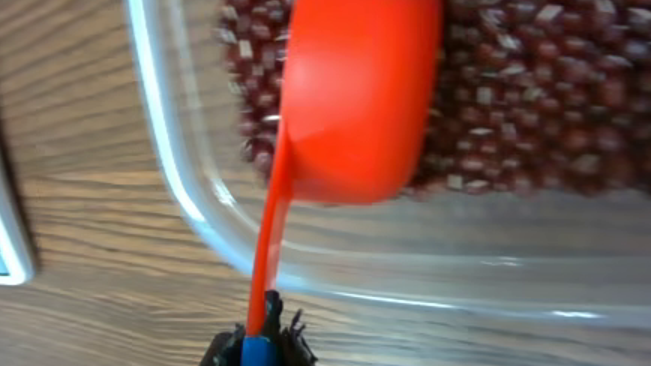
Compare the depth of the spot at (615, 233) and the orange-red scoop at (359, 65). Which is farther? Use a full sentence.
Measured from the camera, the farther of the spot at (615, 233) and the orange-red scoop at (359, 65) is the spot at (615, 233).

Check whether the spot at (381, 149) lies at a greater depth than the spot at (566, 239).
nope

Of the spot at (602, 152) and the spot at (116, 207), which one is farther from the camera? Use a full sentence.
Of the pair the spot at (116, 207) and the spot at (602, 152), the one farther out is the spot at (116, 207).

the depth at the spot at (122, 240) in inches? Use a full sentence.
From where the picture was taken, the spot at (122, 240) is about 9.6 in away.

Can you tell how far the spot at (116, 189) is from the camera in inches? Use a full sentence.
The camera is separated from the spot at (116, 189) by 9.4 in.

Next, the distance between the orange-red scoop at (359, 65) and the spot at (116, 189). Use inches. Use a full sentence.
A string stretched from the orange-red scoop at (359, 65) to the spot at (116, 189) would measure 7.0 in.

